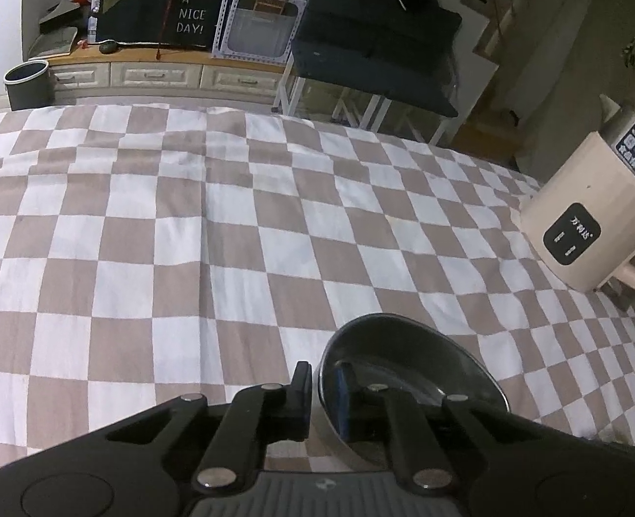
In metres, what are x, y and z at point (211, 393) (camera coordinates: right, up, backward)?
(-0.056, -0.070, -0.179)

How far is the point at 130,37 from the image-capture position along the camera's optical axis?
1392mm

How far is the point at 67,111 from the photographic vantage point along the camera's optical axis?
0.282m

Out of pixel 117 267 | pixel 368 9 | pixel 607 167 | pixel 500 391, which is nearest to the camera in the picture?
pixel 500 391

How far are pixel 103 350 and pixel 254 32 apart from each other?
174.5 centimetres

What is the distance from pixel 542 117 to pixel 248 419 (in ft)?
9.765

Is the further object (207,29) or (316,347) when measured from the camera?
(207,29)

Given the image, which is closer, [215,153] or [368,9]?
[215,153]

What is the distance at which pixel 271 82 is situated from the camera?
1734 millimetres

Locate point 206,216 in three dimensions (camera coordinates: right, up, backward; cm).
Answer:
(-7.9, 3.0, -25.4)

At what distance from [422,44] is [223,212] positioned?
180.0cm

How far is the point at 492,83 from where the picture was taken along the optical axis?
7.477 ft

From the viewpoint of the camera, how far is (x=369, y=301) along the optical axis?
9.90 inches

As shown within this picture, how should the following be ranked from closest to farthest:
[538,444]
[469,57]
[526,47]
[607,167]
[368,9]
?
[538,444], [607,167], [368,9], [469,57], [526,47]

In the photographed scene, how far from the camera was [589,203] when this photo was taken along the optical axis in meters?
0.311

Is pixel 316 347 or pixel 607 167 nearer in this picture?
pixel 316 347

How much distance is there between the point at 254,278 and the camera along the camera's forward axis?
0.768 ft

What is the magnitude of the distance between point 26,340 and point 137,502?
0.574ft

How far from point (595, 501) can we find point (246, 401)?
8.6 centimetres

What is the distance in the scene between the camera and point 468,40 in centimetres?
163.6

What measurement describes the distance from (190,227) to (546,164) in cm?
273.3

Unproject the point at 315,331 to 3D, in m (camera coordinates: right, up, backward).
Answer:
(-0.001, -0.045, -0.224)

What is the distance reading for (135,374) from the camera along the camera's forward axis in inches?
6.70
